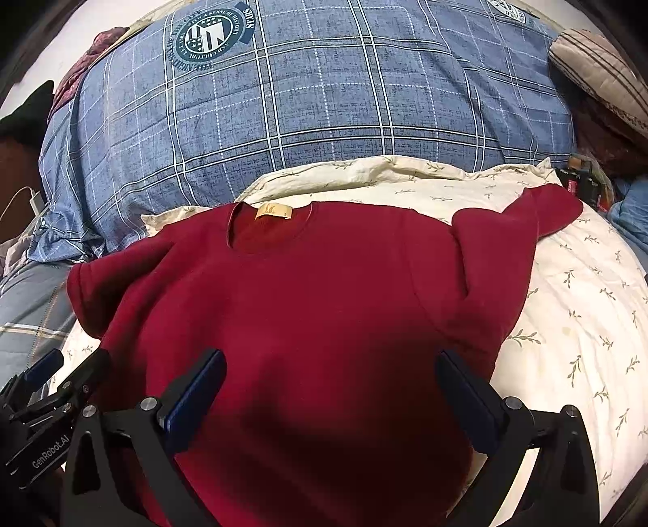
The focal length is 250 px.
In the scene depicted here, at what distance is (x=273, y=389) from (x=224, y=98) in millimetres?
377

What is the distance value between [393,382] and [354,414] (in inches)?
1.12

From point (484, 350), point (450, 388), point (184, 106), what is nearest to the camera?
point (450, 388)

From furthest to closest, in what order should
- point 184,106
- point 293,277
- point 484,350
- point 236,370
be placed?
point 184,106, point 293,277, point 236,370, point 484,350

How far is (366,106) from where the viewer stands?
0.289 m

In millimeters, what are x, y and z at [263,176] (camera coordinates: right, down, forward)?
(-91, -139, 323)

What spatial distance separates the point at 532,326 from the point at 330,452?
0.519 ft

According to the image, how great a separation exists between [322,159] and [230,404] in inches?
12.40

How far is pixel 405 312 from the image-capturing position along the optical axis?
159mm

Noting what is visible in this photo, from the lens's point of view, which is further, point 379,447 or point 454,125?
point 454,125

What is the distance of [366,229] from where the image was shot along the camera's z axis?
9.18 inches

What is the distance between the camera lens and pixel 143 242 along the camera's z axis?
246mm

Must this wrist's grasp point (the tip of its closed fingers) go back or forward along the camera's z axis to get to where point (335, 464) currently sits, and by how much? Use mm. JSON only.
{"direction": "back", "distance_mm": 28}

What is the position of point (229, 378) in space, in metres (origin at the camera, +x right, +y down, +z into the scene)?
(-0.065, 0.067, 0.144)

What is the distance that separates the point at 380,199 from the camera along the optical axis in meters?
0.289

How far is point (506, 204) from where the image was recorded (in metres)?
0.243

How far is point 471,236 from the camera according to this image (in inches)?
6.75

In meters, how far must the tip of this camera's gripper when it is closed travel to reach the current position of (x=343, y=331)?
0.030

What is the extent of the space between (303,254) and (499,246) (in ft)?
0.539

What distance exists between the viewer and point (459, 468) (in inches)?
3.44

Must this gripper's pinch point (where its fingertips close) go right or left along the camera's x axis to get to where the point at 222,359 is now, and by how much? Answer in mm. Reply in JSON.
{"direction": "left", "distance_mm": 51}

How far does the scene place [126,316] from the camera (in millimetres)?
179

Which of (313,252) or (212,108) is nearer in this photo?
(313,252)

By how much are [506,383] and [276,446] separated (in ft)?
0.468

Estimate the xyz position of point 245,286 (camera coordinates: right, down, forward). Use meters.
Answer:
(-0.071, 0.009, 0.205)

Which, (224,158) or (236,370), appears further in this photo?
(224,158)

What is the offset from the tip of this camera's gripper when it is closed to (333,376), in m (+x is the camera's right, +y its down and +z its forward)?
(0.002, 0.022, 0.008)
